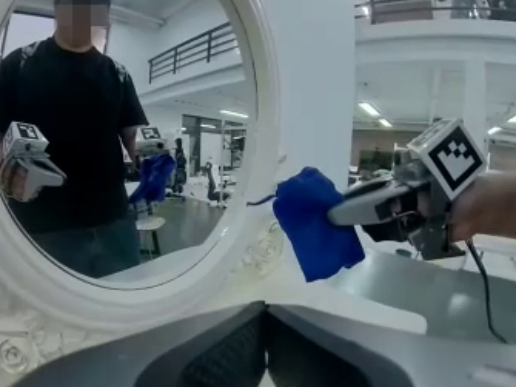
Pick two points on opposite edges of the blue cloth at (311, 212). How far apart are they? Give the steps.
True span ≈ 13.4 cm
Edges: (294, 176), (338, 268)
Span in pixels = √((338 − 294)² + (268 − 176)²) = 102 px
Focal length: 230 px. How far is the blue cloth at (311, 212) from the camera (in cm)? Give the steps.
Distance from the camera = focal length × true span / span in pixels = 230 × 13.4 / 102 = 30.2 cm
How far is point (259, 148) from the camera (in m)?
0.519
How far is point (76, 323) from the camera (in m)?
0.232
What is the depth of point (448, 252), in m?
0.243
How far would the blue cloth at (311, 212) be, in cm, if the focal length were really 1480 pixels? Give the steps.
Distance from the camera = focal length × true span / span in pixels = 1480 × 13.4 / 102 = 194.4 cm
